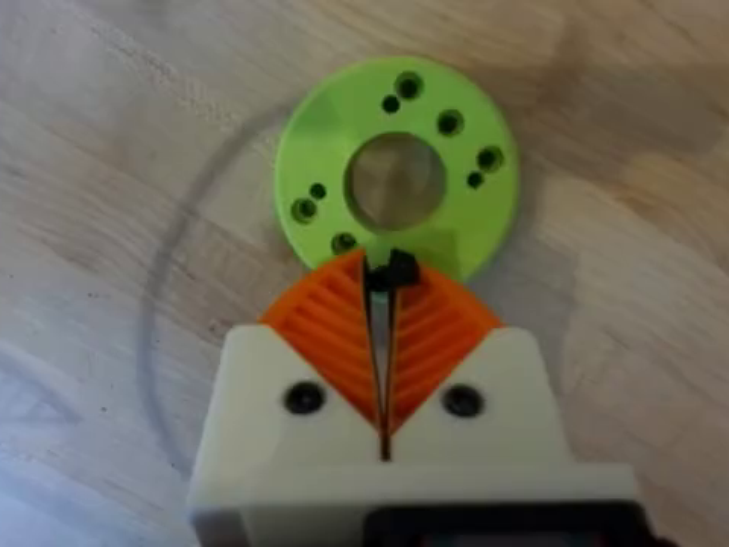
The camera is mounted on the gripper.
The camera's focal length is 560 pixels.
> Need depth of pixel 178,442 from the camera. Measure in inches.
9.6
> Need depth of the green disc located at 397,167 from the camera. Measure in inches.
8.3
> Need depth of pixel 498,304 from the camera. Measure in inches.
8.9
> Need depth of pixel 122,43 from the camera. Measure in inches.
8.2
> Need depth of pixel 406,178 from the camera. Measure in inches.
8.4
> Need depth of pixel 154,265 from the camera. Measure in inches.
8.9
